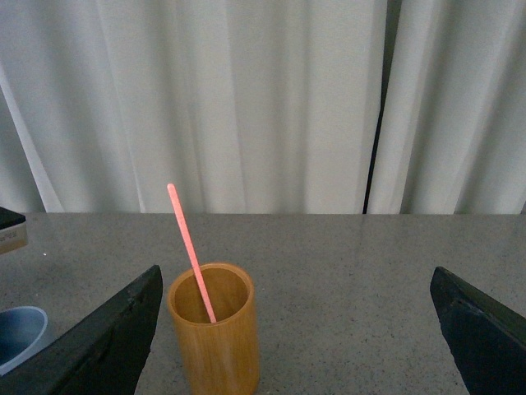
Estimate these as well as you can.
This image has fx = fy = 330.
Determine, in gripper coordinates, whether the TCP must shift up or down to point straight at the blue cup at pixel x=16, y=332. down
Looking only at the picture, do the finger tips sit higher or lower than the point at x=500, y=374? higher
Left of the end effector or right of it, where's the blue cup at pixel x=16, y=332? left
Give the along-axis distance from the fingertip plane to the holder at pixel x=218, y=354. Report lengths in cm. 9.5 cm
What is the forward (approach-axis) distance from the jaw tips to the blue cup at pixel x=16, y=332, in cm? 12.9 cm
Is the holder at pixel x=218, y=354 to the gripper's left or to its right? left
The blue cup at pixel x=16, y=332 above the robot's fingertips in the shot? no
